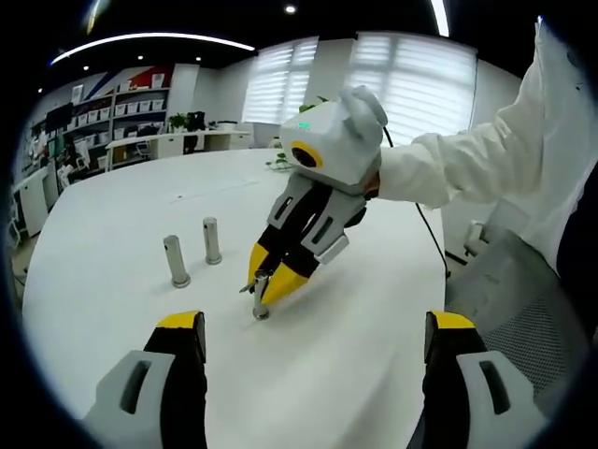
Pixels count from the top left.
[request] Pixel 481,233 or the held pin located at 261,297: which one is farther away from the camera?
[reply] pixel 481,233
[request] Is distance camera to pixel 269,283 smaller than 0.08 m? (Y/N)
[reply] N
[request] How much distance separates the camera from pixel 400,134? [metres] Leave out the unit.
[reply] 2.034
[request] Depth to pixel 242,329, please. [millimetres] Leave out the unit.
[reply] 178
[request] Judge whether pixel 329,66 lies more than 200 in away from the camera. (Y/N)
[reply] N
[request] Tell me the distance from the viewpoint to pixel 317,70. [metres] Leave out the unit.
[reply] 2.354
